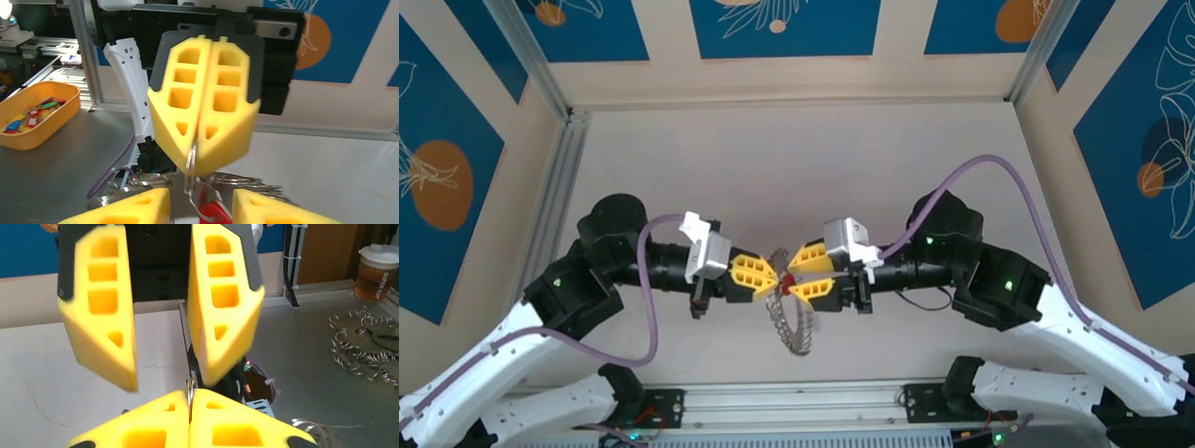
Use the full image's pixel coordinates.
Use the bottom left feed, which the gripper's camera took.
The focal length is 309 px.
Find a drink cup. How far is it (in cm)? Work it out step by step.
Location: (379, 273)
Endpoints: (375, 301), (383, 245)
Span in the image = sqrt((383 - 375)^2 + (301 - 245)^2) = 57 px
Physical span: about 14.5 cm
Depth = focal length * physical span / span in the image = 309 * 14.5 / 57 = 78.6 cm
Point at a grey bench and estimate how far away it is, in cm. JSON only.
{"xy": [303, 335], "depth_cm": 69.9}
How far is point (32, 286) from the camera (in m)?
0.76
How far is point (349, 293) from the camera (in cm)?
83.1
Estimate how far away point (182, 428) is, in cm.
6.9
